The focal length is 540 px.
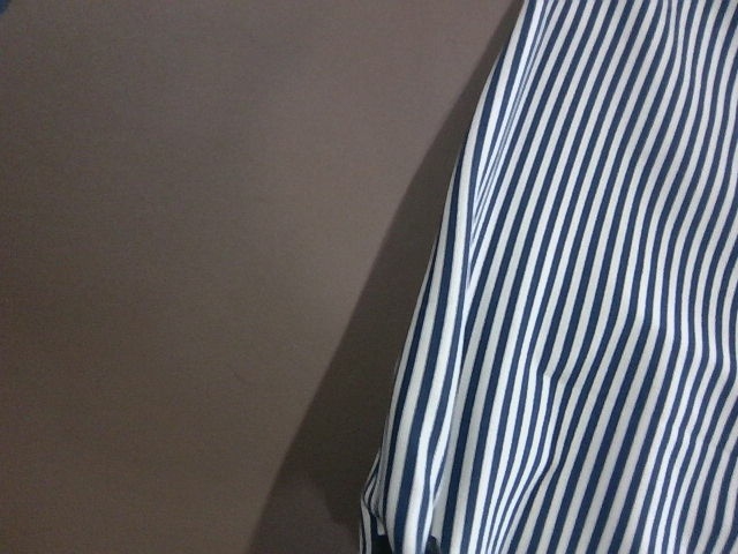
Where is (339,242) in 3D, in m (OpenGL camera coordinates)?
(-0.011, 0.014, -0.205)

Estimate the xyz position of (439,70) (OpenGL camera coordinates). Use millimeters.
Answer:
(29, 86, -221)

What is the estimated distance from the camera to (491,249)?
209 millimetres

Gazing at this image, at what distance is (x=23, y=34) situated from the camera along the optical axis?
0.207 meters

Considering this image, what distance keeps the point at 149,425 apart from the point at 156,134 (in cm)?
10.8

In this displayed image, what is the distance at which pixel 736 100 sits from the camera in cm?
23.7

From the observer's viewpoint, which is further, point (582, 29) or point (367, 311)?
point (582, 29)

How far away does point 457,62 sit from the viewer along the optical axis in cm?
22.3

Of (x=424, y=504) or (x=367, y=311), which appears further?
(x=367, y=311)

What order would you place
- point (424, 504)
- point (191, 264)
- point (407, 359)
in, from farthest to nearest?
point (191, 264) → point (407, 359) → point (424, 504)

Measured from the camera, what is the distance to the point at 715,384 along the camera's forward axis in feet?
0.680

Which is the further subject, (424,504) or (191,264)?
(191,264)

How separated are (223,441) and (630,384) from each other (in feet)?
0.500

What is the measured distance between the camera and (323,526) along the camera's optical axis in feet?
0.618

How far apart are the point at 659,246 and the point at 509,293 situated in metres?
0.069

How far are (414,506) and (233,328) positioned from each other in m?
0.092

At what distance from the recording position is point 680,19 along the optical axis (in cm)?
24.5

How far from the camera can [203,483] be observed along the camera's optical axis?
0.187 metres

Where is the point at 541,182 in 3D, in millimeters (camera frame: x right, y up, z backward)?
(70, 39, -218)

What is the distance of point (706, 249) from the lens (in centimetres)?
22.1

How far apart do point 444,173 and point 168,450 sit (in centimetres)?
14.6

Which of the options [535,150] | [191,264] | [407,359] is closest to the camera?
[407,359]

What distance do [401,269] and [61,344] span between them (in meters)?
0.125
